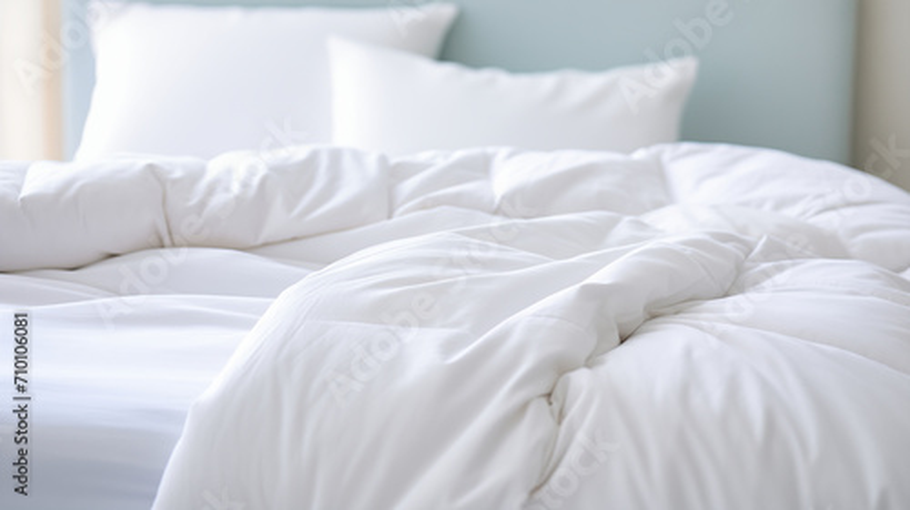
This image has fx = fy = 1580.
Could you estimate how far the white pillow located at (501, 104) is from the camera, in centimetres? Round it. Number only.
281

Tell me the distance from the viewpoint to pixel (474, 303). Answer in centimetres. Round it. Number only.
179

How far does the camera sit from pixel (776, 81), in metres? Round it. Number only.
3.02

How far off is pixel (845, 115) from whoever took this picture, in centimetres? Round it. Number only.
302

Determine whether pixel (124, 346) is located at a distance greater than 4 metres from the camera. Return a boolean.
false

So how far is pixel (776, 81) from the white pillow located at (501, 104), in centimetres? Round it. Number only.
57

